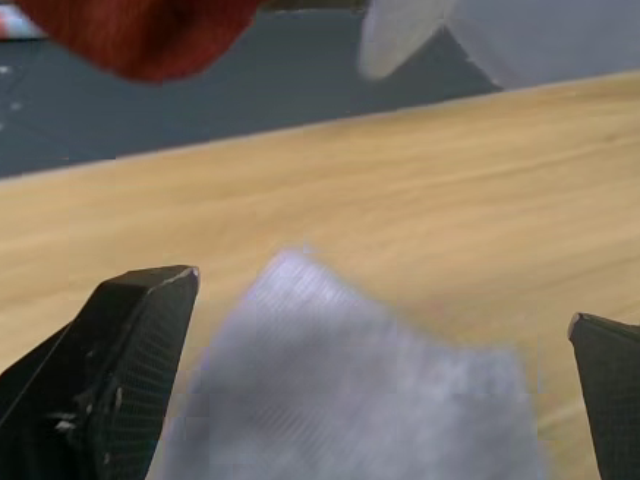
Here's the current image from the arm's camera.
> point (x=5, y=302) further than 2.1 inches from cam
yes
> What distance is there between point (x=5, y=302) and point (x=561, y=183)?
6.2 inches
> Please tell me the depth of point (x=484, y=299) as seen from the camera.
5.9 inches
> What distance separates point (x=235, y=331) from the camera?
5.1 inches
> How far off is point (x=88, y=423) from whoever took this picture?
2.5 inches
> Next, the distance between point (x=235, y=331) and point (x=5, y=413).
2.7 inches
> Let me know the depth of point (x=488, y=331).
5.6 inches
